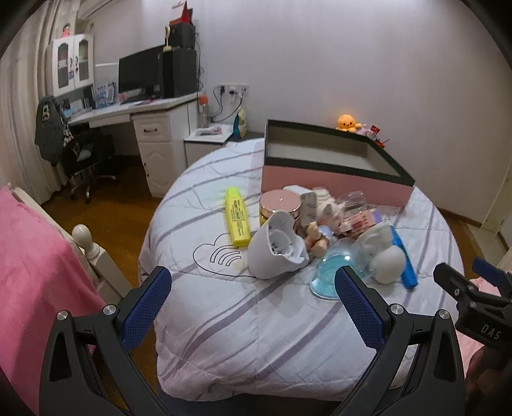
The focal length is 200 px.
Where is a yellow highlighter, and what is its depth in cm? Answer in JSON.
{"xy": [237, 217], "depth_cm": 23.7}
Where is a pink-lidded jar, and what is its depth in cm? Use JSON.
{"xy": [280, 201], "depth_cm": 20.8}
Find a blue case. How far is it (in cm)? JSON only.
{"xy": [409, 276], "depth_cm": 17.1}
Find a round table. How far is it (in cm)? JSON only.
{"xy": [256, 336], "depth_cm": 14.0}
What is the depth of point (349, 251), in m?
0.208
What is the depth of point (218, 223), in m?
0.241
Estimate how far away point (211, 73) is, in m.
1.258
